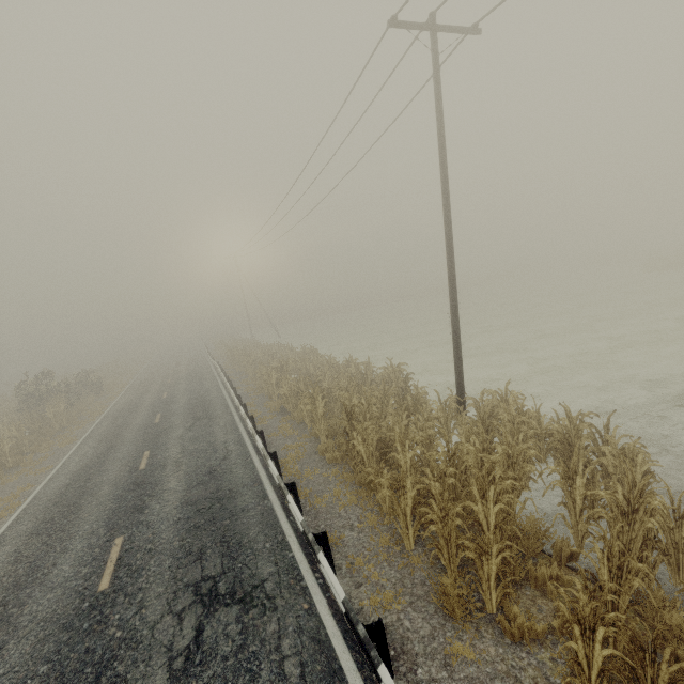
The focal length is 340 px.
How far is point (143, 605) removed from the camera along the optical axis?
6.18 metres

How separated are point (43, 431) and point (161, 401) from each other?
241 inches

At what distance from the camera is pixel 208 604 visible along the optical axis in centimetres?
596

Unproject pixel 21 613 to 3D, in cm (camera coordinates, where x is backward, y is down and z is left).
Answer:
(-655, 521, 613)

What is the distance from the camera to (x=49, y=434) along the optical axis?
19359mm

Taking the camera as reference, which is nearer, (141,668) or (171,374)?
(141,668)

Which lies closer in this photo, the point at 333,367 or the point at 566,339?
the point at 333,367

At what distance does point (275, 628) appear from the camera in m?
5.32

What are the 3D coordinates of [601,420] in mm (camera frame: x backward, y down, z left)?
(-10625, 2440, -8052)

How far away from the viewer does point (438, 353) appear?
24.0 meters

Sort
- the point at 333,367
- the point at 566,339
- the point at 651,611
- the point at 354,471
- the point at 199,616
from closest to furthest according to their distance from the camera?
the point at 651,611, the point at 199,616, the point at 354,471, the point at 333,367, the point at 566,339

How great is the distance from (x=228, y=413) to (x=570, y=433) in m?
14.4

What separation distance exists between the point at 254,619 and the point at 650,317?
92.9 feet

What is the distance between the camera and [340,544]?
23.1 ft

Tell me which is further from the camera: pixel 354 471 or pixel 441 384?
pixel 441 384

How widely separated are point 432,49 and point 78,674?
15.8 meters

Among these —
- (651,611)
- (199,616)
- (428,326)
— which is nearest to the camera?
(651,611)

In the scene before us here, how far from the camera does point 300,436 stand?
12914 millimetres

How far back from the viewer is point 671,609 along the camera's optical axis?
4734 mm

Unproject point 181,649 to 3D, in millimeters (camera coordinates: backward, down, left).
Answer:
(-5230, 4699, 2460)

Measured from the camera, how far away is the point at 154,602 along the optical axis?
6.20 metres

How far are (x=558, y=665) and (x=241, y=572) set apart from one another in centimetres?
521
